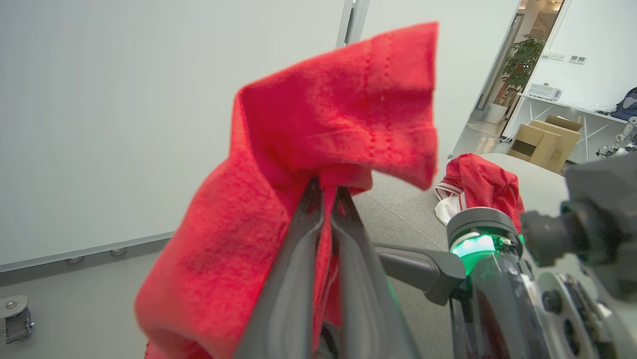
depth at the point at (x=124, y=97) (cm)	47.2
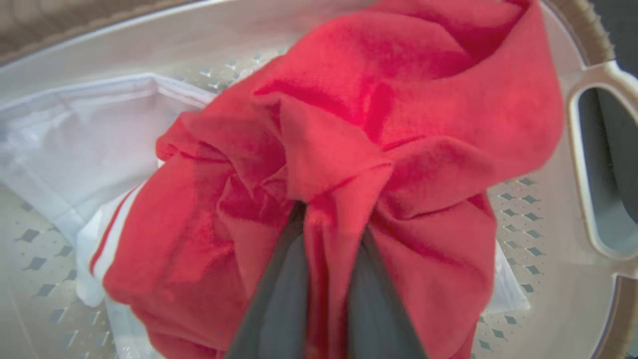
depth at the point at (x=313, y=76) (cm)	8.7
